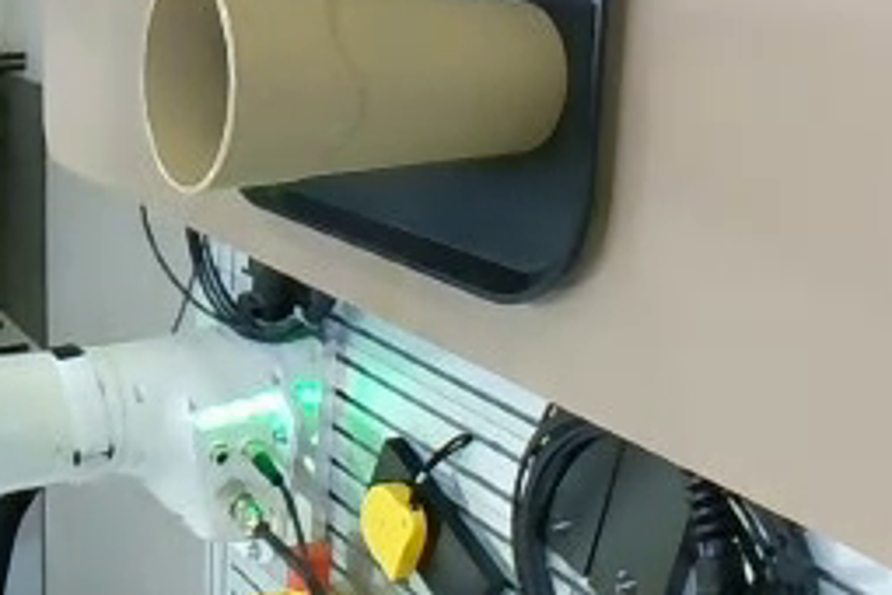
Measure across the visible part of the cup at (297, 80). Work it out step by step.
Real size ≈ 17.0 cm
Edges: (145, 80), (564, 80)
Apparent size = 564 - 145 = 419 px
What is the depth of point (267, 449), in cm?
101.3
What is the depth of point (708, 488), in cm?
62.6
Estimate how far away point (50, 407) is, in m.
0.96
